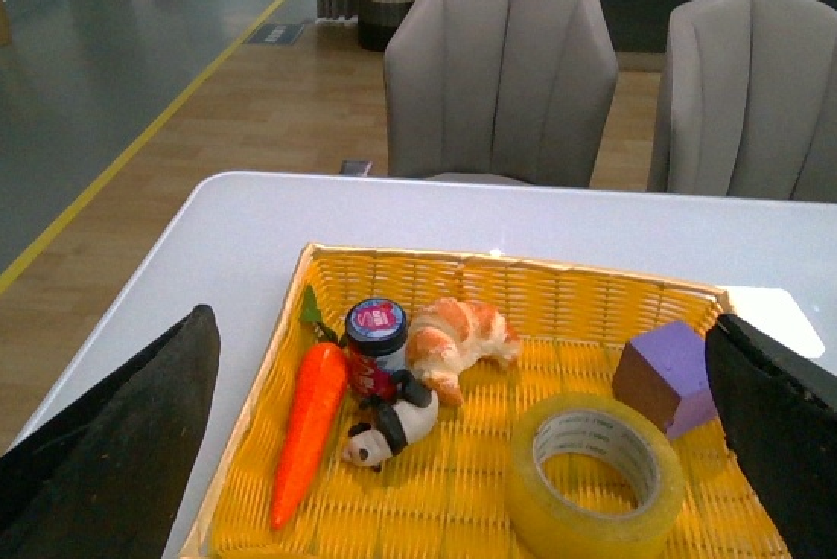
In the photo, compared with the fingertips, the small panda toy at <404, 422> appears lower.
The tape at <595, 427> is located 389 mm from the end effector's fingertips.
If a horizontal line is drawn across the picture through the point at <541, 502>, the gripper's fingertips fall above it.
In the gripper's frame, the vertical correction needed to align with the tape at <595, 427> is 291 mm down.
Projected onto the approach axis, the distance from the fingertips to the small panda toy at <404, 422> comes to 225 mm.
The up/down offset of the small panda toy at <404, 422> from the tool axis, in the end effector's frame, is 290 mm down.
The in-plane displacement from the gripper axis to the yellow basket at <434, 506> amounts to 15 mm right and 327 mm down.
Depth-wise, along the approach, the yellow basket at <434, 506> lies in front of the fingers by 184 mm.
